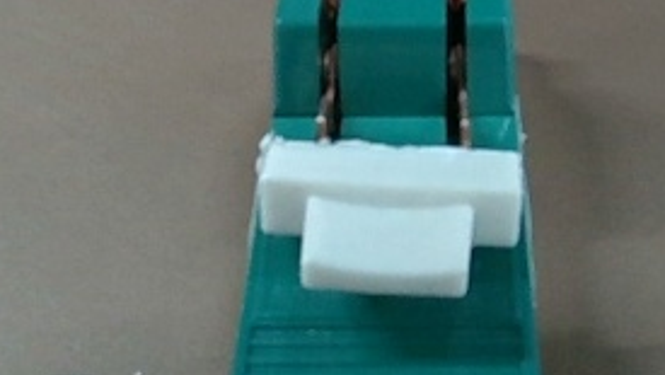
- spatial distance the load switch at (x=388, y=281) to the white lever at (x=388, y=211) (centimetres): 1.1
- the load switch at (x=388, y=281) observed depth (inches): 4.9
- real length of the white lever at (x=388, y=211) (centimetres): 3.7
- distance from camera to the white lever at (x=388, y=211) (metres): 0.132
